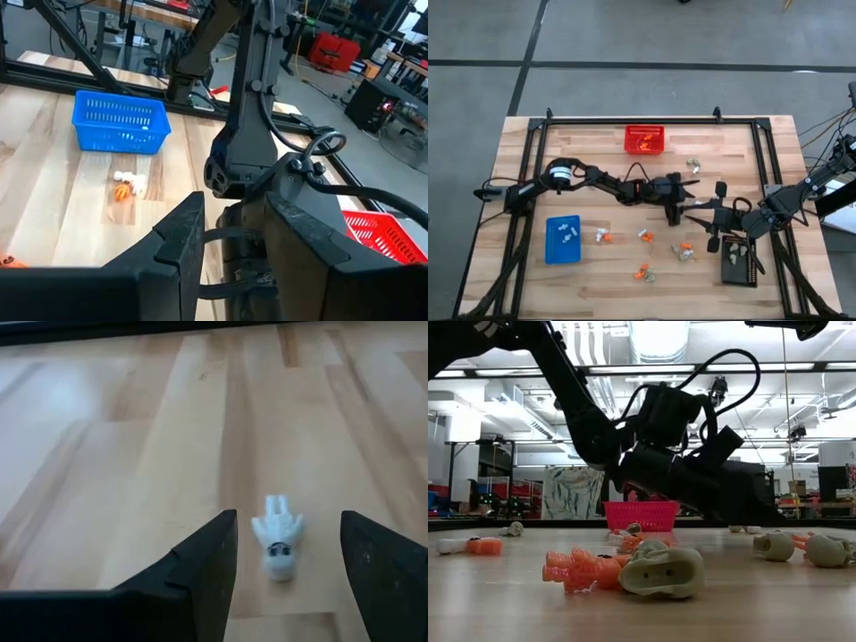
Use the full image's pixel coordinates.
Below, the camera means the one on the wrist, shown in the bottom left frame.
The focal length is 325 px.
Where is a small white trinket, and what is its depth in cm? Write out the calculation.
Position in the image: (278, 539)
Endpoints: (257, 538), (299, 538)
Span in pixels = 299 − 257 = 42 px
True span ≈ 1.6 cm
Distance = focal length × true span / span in pixels = 325 × 1.6 / 42 = 12.4 cm
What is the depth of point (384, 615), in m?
0.077
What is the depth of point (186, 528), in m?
0.140
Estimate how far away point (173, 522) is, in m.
0.143
